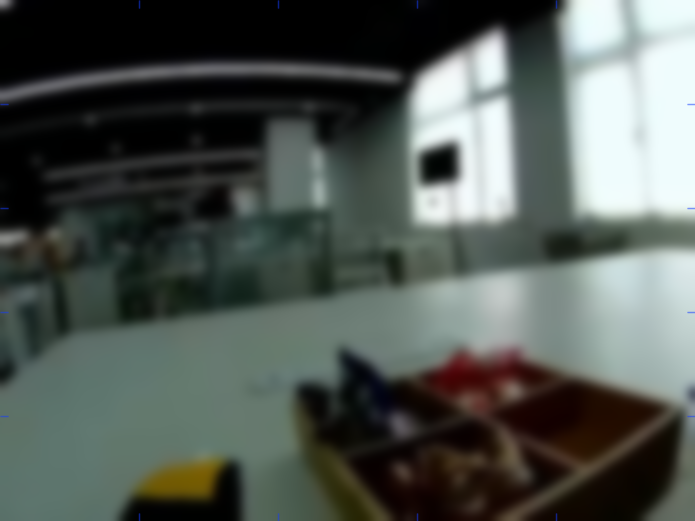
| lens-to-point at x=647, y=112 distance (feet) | 7 |
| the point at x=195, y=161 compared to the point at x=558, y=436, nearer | point at x=558, y=436 |
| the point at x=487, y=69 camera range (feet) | 11 |
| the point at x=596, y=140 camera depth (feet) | 8 |
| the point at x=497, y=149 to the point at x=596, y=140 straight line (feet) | 4 |
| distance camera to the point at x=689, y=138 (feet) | 6 |
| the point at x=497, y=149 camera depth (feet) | 11 |
